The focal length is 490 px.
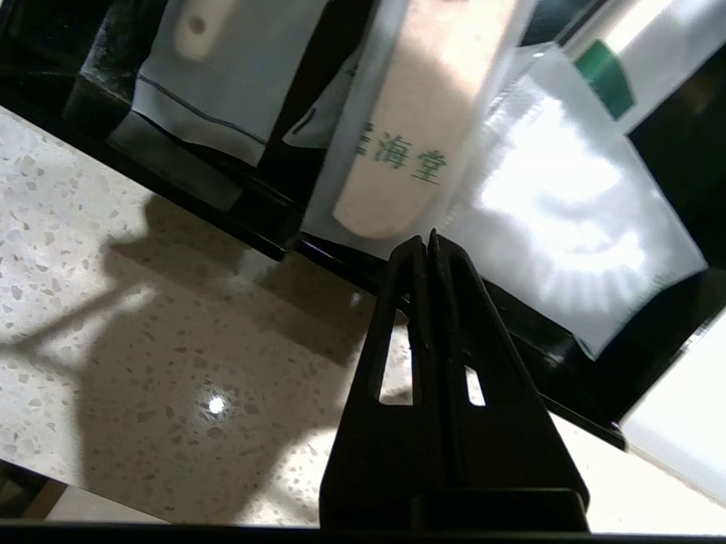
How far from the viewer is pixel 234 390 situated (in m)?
0.19

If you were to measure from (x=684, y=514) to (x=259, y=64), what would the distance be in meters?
0.28

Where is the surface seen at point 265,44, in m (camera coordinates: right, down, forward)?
(-0.028, -0.065, 0.142)

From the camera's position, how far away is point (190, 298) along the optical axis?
7.11 inches

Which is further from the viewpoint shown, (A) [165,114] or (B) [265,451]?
(B) [265,451]

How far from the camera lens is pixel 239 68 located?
143 millimetres

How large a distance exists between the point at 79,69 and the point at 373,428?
0.436 ft

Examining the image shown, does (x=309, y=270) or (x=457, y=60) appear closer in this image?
(x=457, y=60)

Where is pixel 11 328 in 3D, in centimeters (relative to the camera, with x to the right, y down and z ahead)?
(-12.3, 2.0, 17.7)

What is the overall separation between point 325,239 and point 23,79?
0.275 feet

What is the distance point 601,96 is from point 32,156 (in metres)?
0.18

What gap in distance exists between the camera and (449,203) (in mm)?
146

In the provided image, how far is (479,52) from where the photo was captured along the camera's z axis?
134mm

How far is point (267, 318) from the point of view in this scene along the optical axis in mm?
185

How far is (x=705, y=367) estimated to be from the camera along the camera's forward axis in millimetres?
214

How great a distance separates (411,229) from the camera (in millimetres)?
148

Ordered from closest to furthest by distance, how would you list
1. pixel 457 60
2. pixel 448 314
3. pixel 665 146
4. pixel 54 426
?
pixel 448 314, pixel 457 60, pixel 665 146, pixel 54 426

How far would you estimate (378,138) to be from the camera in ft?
0.46

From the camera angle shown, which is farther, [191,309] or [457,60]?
[191,309]

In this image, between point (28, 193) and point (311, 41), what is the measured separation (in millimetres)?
105

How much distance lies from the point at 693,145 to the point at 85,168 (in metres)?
0.20

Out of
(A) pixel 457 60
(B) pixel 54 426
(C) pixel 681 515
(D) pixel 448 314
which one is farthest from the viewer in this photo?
(C) pixel 681 515

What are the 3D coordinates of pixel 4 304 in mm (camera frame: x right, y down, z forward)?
(-123, 11, 175)
